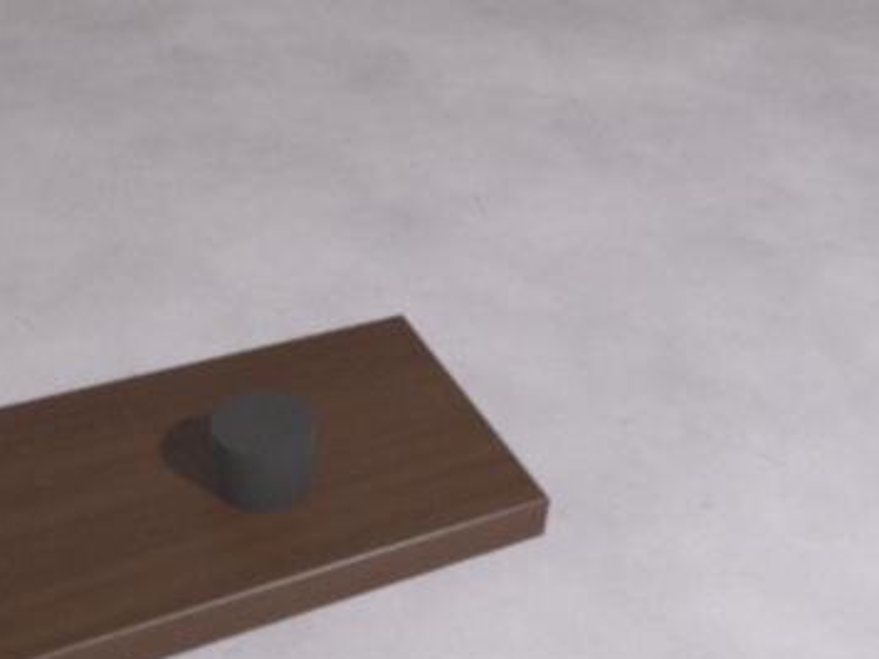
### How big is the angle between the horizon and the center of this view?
36°

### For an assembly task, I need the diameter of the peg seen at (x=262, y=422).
21 millimetres

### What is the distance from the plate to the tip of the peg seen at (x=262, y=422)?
16 millimetres

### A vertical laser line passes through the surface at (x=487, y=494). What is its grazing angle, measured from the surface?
90°

